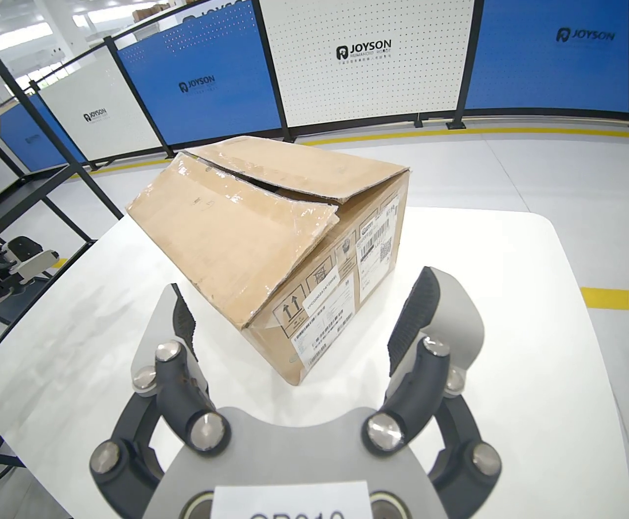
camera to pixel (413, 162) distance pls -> around 1.61 meters
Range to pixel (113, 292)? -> around 0.48 meters
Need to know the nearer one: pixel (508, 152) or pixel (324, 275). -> pixel (324, 275)
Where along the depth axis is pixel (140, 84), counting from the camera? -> around 2.11 meters
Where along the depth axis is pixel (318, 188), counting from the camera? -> around 0.22 meters
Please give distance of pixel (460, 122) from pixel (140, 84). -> around 2.91 meters
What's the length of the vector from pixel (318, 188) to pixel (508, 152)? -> around 2.03 meters
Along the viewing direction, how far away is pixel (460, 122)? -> around 1.84 meters
